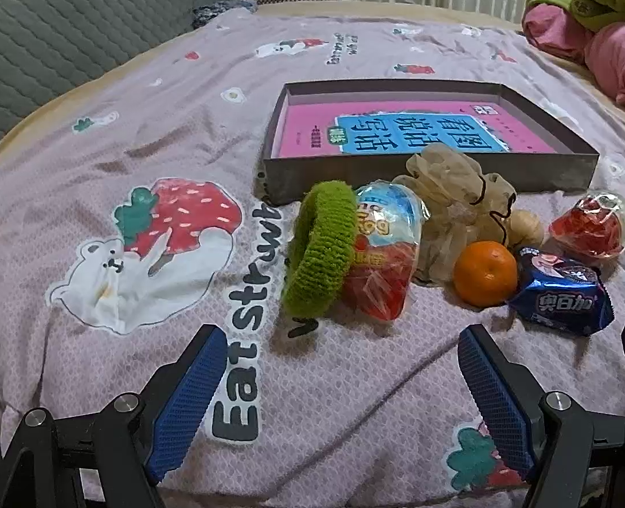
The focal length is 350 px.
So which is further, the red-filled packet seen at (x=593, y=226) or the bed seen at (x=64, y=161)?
the bed

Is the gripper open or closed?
It is open.

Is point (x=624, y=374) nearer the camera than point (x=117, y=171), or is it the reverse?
point (x=624, y=374)

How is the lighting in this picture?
The scene is lit by fairly soft, dim indoor light, but the objects are still easy to make out.

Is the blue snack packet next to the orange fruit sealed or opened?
The blue snack packet looks sealed.

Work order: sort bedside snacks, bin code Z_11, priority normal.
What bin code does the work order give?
The work order gives the bin code Z_11.

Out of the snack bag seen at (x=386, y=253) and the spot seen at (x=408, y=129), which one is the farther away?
the spot seen at (x=408, y=129)

